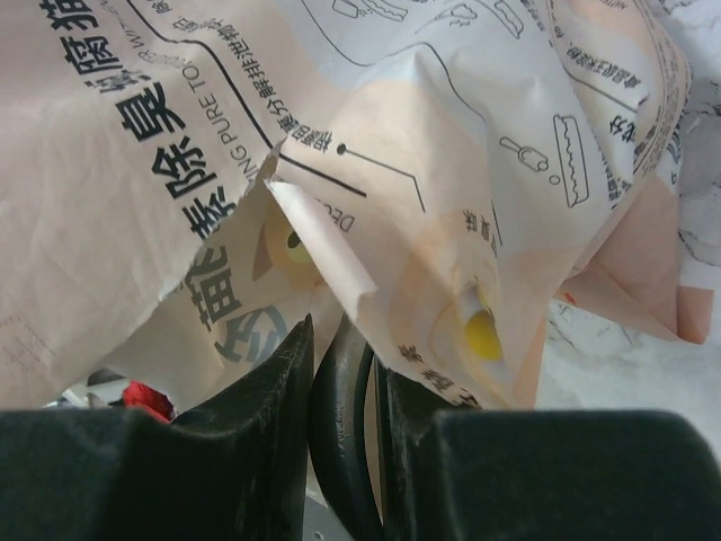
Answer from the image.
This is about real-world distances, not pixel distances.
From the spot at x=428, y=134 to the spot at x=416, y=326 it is 4.0 cm.
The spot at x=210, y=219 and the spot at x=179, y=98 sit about 3.2 cm from each other.
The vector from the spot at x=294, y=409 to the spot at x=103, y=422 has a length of 4.7 cm.
